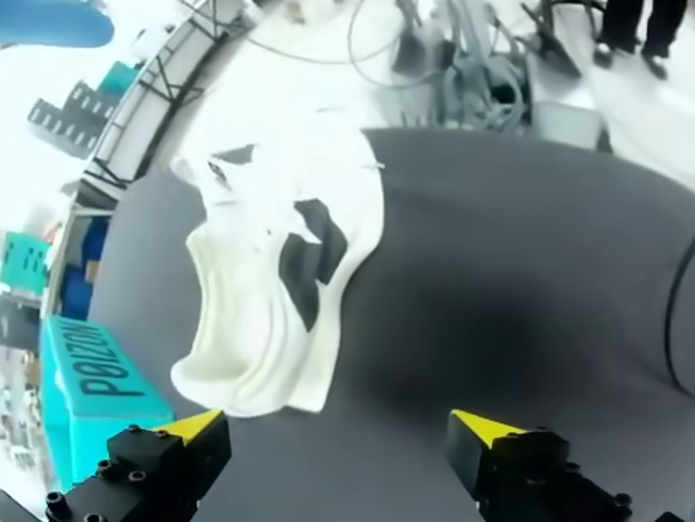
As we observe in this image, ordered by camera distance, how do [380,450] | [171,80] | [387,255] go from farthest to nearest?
1. [171,80]
2. [387,255]
3. [380,450]

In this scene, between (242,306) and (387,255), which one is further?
(387,255)

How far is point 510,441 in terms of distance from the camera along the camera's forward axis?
68 millimetres

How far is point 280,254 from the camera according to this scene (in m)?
0.210

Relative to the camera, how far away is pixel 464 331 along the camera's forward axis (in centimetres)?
21.4

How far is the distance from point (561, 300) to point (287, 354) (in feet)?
0.675

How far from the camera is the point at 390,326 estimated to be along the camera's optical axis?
242 millimetres

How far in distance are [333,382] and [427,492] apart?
125 millimetres

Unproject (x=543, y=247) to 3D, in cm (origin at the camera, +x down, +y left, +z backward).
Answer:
(-1.5, -15.3, -20.4)

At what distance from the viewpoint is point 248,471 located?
0.258 metres

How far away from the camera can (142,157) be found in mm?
2516

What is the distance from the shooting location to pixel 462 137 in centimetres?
26.5

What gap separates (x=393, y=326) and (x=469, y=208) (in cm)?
11.9

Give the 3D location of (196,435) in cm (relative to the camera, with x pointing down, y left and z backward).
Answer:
(5.0, 4.5, -7.2)

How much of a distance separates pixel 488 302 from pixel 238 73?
117.37 inches

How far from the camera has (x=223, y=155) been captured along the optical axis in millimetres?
446

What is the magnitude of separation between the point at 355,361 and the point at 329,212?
0.409 feet

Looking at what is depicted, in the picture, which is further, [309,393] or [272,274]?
[309,393]

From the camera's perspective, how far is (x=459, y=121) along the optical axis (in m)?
0.975

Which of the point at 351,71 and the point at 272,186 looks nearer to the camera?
the point at 272,186

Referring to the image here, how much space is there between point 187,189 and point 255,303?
1.240 feet

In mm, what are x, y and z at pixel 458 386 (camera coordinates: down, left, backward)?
(90, -83, -202)

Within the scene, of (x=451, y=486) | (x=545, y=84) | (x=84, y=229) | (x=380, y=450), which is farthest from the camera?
(x=84, y=229)
